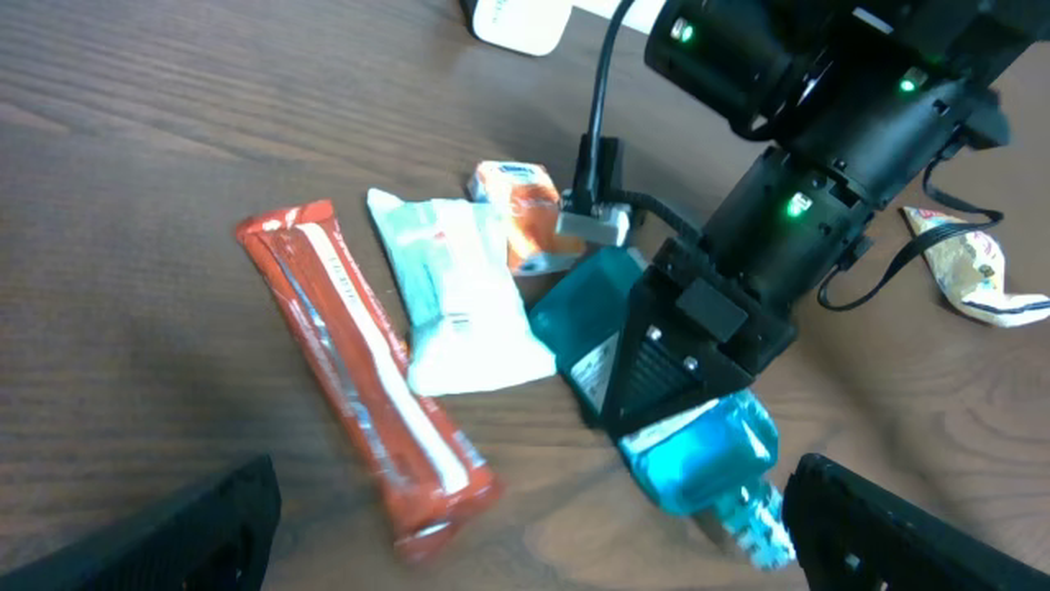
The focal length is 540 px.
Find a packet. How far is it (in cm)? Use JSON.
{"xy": [438, 486], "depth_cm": 22.6}
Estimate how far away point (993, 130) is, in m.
0.210
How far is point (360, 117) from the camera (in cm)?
35.0
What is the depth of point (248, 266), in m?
0.255
